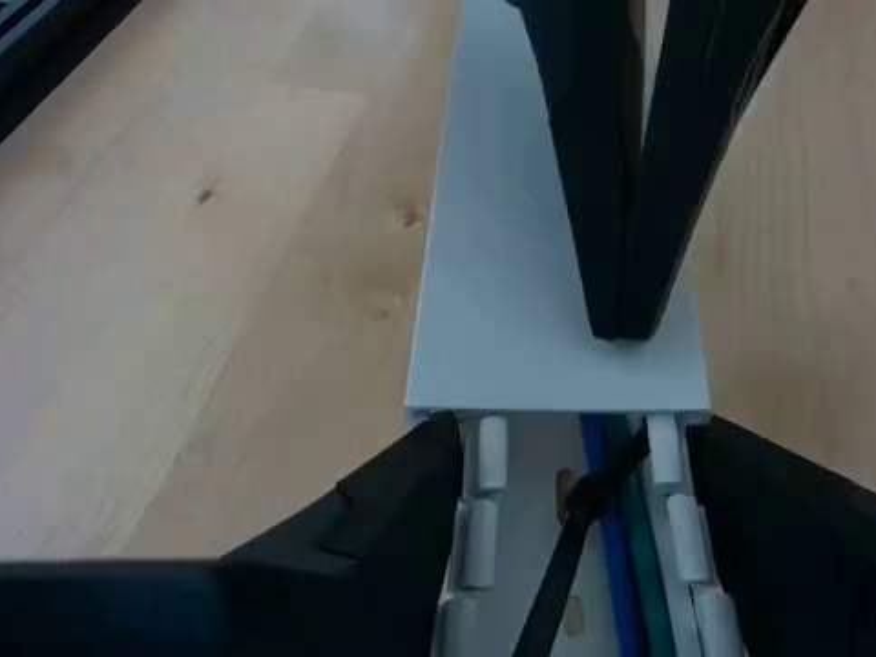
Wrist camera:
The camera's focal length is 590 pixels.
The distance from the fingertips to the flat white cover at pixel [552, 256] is 1.4in.
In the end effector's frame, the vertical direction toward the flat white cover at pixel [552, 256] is up.
